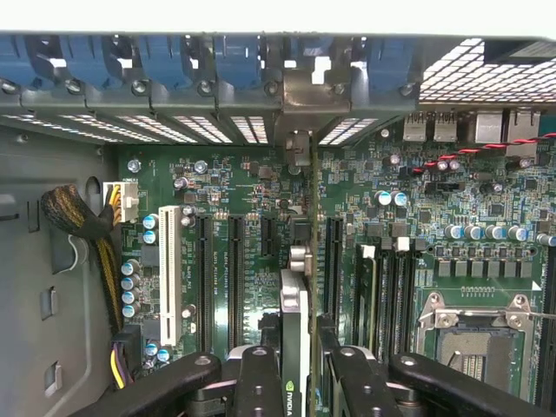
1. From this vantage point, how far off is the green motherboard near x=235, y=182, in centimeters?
21.6 centimeters
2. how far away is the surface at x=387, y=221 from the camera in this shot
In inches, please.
8.6 inches
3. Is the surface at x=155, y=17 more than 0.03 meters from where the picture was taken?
Yes
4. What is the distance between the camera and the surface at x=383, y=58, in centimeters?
9.1 centimeters
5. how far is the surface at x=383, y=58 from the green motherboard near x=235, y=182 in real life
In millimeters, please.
138 millimeters
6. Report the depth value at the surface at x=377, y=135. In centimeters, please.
21.2 centimeters
